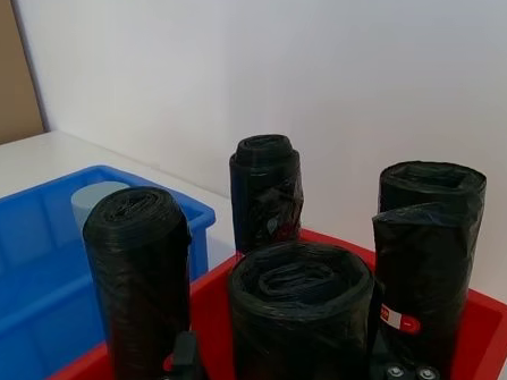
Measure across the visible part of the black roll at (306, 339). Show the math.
Real size: about 4.5 cm
Edge pixels: (234, 339), (368, 339)
Size in the image = 368 - 234 = 134 px
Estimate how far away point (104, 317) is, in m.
0.195
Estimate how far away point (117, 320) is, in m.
0.190
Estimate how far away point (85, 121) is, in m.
0.704
